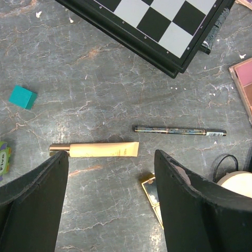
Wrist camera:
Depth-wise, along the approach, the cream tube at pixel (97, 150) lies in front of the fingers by 9.7 centimeters.
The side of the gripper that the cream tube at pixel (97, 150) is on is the left.
